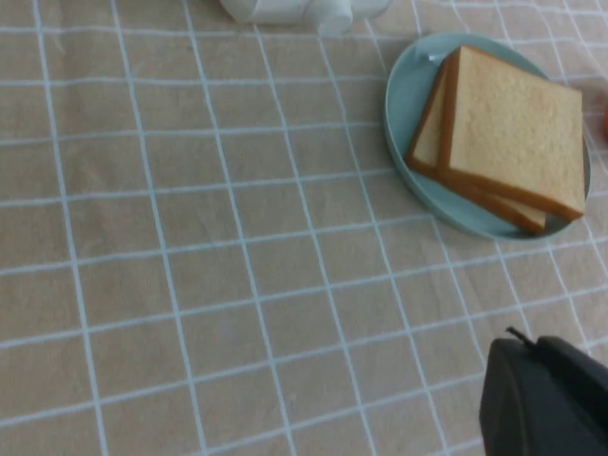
The range from the camera to the spot at pixel [62, 393] is 284 mm.
Of the spot at pixel [14, 211] and the spot at pixel [567, 418], the camera is closer to the spot at pixel [567, 418].
The distance from the camera to the spot at pixel [314, 180] is 394 mm.
Measured in 3D, the distance from the spot at pixel [314, 180] to the spot at pixel [14, 211] is 185 mm.
Depth comparison of the spot at pixel [373, 66] and the spot at pixel [362, 356]: the farther is the spot at pixel [373, 66].
